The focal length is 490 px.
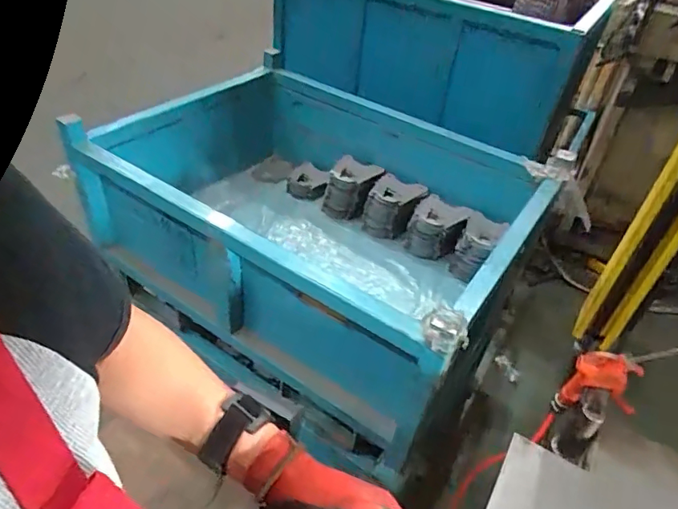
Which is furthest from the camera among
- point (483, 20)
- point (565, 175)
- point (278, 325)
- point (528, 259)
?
point (528, 259)

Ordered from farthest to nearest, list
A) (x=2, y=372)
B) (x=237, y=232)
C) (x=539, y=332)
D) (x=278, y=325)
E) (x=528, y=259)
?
(x=528, y=259) → (x=539, y=332) → (x=278, y=325) → (x=237, y=232) → (x=2, y=372)

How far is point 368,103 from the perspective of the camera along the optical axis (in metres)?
1.304

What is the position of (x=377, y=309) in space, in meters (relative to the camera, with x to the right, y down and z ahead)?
(0.061, 0.087, 0.768)

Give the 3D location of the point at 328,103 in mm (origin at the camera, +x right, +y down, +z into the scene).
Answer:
(-30, -425, 1381)

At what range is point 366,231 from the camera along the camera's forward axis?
4.520 feet

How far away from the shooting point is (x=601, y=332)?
0.635 meters

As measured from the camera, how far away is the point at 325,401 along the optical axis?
3.244 feet

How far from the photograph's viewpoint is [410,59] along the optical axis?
1.591m

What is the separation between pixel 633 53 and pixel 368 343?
141.5cm

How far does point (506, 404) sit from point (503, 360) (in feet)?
0.488

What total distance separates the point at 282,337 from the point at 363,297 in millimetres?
283

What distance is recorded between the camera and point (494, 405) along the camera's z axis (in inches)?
66.71

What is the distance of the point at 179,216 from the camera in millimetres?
934

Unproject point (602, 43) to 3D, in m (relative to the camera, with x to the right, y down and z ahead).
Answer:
(0.955, -0.762, 1.768)

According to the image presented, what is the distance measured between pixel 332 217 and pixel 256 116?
0.408m

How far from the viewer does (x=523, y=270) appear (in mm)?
2019

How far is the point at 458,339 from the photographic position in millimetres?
706

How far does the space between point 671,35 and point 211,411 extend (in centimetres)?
177.5

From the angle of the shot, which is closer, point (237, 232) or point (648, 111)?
point (237, 232)

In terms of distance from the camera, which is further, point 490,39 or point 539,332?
point 539,332

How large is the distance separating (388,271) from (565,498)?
2.509 ft

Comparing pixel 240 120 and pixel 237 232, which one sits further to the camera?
pixel 240 120
